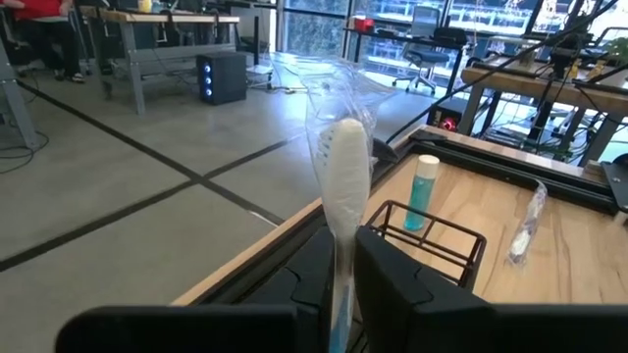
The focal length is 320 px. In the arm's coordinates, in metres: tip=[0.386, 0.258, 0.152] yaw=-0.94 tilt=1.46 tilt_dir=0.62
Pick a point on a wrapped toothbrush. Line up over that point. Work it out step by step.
Wrapped toothbrush: at (342, 186)
Where the gripper would land: (345, 234)
Gap right in the picture: about -0.004 m
Gap up in the picture: about -0.009 m (as if seen from straight overhead; perspective puts the point's pixel above the landing spot)
Picture right, in the arm's axes = (cos(yaw), sin(yaw)) = (cos(-0.94), sin(-0.94)) = (0.590, -0.808)
Picture up, in the arm's axes = (-sin(yaw), cos(yaw)) = (0.808, 0.590)
Move = gap right * picture right + gap up * picture up = -0.004 * (0.590, -0.808) + (-0.009) * (0.808, 0.590) = (-0.010, -0.002) m
Goal = tip + move = (0.386, 0.258) + (-0.010, -0.002) = (0.376, 0.256) m
Distance to move = sqrt((-0.010)^2 + (-0.002)^2) = 0.010 m
Lined up before moving (within 0.02 m)? 0.010 < 0.02, so yes
